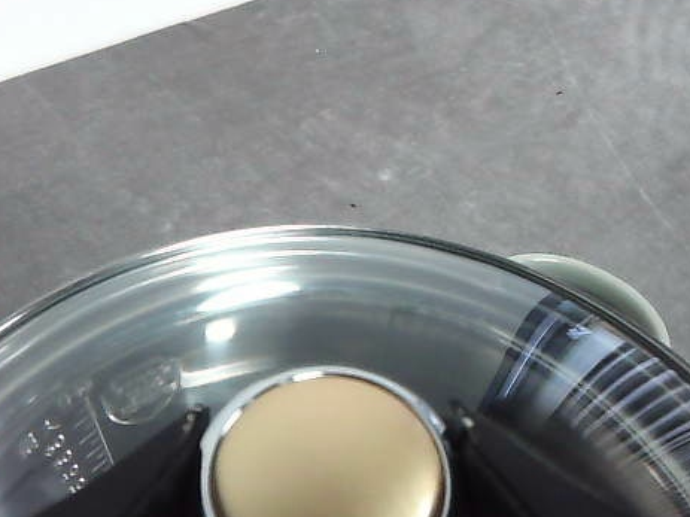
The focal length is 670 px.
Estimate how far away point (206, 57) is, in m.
0.577
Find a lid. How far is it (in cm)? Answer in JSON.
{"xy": [432, 332], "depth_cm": 20.3}
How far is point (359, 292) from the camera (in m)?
0.207
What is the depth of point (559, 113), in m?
0.527
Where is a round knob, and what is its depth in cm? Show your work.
Position in the image: (327, 470)
Edges: (214, 508), (444, 462)
Span in pixels = √((444 − 214)² + (508 − 462)²) = 235 px
Real span ≈ 3.7 cm
Depth = focal length × real span ÷ span in pixels = 670 × 3.7 ÷ 235 = 10.5 cm
